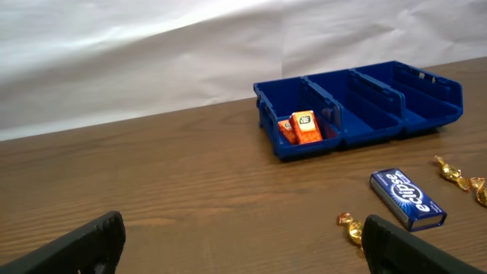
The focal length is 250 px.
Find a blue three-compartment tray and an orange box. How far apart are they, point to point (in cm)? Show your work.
Blue three-compartment tray: at (374, 102), depth ≈ 42.5 cm
Orange box: at (303, 122), depth ≈ 39.5 cm
Offset in the image plane ≈ 13.8 cm
Depth offset = 42.5 − 39.5 = 3.0 cm
Straight-line distance = √(offset in the image plane² + depth offset²) = √(13.8² + 3.0²) = 14.1 cm
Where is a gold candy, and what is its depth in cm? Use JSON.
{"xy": [345, 220], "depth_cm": 28.1}
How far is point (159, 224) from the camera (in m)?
0.315
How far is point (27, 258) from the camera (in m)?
0.065
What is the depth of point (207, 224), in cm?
30.8
